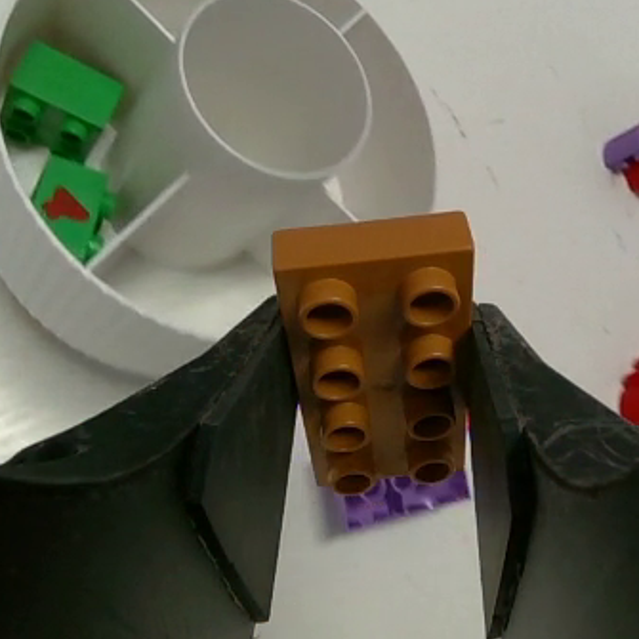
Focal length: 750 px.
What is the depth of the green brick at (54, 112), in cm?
26.1
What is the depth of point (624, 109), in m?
0.53
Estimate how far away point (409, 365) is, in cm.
12.5
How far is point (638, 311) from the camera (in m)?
0.46
